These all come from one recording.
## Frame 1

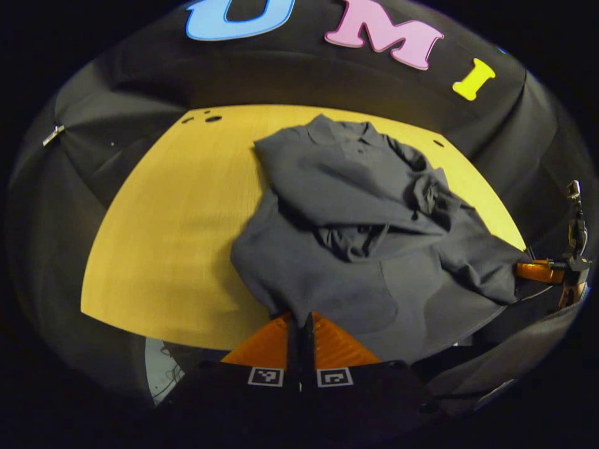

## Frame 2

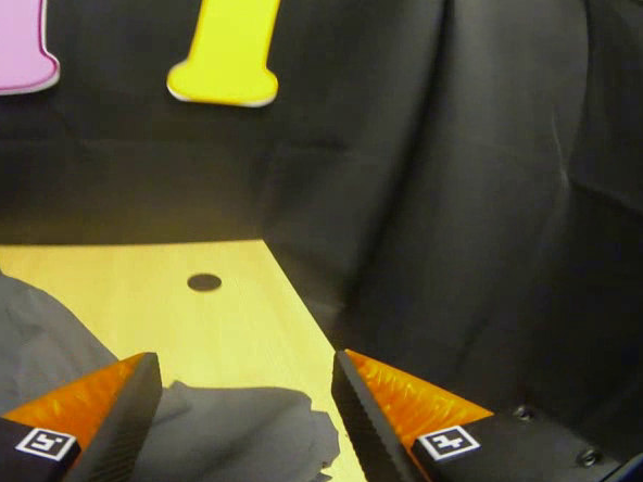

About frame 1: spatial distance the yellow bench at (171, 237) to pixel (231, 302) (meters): 0.14
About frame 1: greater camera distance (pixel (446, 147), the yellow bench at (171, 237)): pixel (446, 147)
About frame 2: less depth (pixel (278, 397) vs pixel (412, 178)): pixel (278, 397)
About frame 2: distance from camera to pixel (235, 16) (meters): 0.35
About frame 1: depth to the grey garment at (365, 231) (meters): 0.25
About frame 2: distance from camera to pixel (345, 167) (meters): 0.59
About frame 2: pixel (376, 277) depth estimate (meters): 0.64
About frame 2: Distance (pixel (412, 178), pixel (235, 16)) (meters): 0.40
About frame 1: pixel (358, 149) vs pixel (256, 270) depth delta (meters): 0.23
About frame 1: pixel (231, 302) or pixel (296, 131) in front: pixel (231, 302)
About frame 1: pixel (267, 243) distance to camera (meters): 0.23
